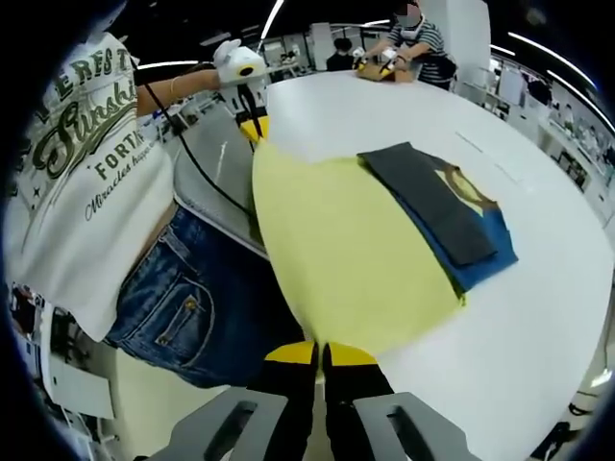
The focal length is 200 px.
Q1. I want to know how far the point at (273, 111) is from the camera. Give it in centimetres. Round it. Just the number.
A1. 71

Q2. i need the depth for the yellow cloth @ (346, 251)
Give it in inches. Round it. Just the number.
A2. 10

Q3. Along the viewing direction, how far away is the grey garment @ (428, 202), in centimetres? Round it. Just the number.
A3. 29

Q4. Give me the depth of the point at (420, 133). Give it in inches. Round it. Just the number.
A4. 17

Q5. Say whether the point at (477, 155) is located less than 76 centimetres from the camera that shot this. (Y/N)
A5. Y

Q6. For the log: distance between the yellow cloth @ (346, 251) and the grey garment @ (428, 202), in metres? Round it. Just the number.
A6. 0.17

